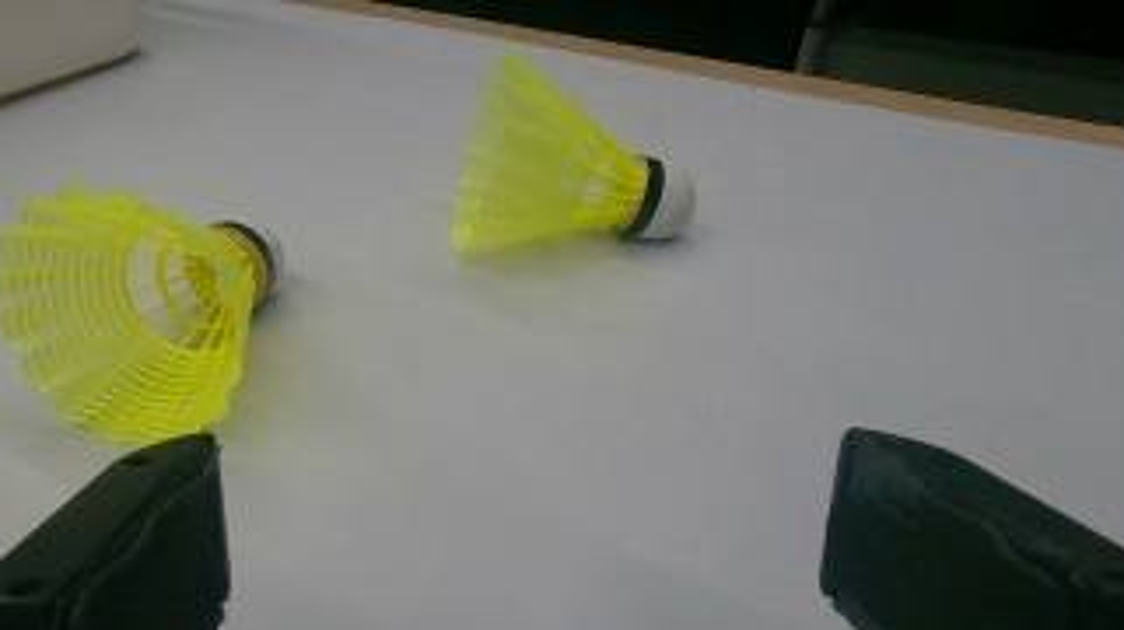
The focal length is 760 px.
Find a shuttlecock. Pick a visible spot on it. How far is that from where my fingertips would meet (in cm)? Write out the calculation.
Where the fingertips would meet: pixel (521, 464), depth ≈ 11.2 cm
Shuttlecock: pixel (99, 337), depth ≈ 20.1 cm
Forward = object depth − fingertip depth = 20.1 − 11.2 = 8.9 cm
Right of the fingertips ≈ -10.4 cm
Down from the fingertips ≈ -2.8 cm
Distance = √(forward² + right² + down²) = √(8.9² + (-10.4)² + (-2.8)²) = 14.0 cm
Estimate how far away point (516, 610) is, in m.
0.157
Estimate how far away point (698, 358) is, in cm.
22.2
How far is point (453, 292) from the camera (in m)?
0.247
